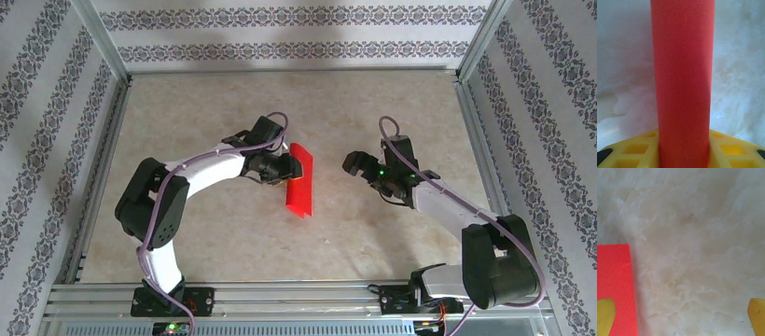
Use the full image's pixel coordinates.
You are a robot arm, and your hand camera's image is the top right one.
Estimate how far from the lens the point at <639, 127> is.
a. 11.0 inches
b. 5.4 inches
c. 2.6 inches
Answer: b
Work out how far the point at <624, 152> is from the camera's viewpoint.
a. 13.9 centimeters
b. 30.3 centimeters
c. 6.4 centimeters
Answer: c
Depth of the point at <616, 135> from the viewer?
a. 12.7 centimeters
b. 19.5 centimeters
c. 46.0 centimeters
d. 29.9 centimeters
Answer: a
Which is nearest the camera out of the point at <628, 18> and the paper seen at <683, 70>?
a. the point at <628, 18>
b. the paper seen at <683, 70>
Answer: b
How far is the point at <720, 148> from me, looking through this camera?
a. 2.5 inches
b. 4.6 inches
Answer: a
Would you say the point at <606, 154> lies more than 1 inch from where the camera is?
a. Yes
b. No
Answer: a
